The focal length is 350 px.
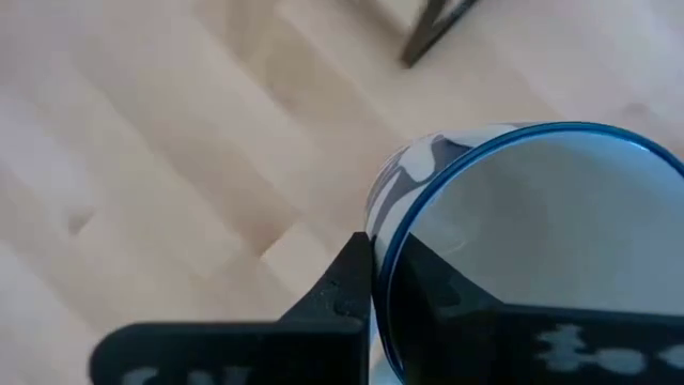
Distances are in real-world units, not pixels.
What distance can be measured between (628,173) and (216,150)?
243mm

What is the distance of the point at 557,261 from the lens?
0.12 meters

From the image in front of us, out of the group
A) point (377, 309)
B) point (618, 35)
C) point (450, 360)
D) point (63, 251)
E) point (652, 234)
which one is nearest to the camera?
point (450, 360)

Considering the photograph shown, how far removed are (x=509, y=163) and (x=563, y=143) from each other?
0.02 metres

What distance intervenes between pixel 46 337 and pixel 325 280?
324 millimetres

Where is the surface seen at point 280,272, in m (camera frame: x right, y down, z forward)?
(-0.046, 0.061, 0.265)

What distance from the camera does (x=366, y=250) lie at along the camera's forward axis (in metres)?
0.09

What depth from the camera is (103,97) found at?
26.4 cm

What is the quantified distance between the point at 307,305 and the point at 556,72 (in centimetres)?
26.7

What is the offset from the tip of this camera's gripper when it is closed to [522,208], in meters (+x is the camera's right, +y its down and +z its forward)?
(0.057, -0.013, 0.020)

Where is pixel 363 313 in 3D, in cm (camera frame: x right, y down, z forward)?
(0.4, 2.1, 6.1)

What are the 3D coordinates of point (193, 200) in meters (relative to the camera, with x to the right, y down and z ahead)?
(-0.113, 0.006, 0.265)

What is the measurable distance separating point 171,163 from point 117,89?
0.230 ft

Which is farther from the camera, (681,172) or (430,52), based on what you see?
(430,52)

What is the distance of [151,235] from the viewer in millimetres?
268

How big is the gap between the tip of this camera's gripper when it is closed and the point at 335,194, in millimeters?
153

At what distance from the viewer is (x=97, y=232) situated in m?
0.27

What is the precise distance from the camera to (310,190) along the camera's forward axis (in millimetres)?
261

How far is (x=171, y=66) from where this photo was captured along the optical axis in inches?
10.26

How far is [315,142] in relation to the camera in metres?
0.26

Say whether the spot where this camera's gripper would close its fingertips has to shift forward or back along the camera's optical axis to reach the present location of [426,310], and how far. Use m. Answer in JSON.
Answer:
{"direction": "back", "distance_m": 0.044}

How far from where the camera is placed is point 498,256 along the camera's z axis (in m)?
0.13

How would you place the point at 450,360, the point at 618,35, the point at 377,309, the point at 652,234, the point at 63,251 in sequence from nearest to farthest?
the point at 450,360 → the point at 377,309 → the point at 652,234 → the point at 618,35 → the point at 63,251

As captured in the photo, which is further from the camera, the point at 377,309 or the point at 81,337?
the point at 81,337

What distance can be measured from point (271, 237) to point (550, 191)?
0.19 meters

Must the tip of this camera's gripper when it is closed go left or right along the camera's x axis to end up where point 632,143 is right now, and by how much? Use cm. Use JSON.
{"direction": "right", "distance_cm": 6.4}

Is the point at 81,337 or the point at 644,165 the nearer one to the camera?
the point at 644,165
